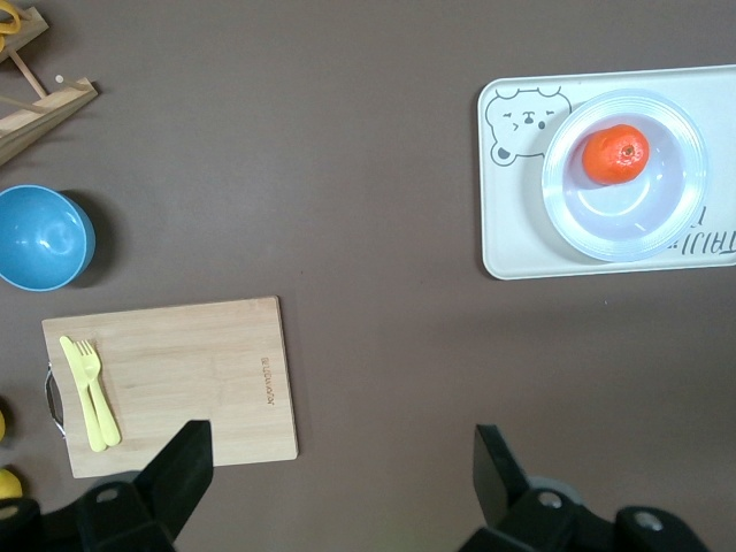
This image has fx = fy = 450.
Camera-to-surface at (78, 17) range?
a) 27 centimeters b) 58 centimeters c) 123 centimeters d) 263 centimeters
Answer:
b)
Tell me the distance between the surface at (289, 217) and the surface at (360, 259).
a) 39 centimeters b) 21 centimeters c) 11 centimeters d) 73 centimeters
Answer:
c)
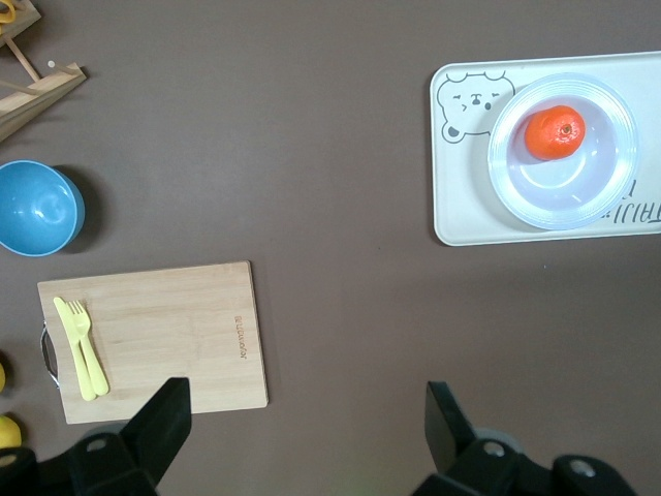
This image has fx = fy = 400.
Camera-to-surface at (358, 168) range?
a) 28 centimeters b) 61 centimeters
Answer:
b)
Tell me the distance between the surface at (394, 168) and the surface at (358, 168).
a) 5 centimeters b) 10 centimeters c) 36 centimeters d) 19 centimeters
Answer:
a)
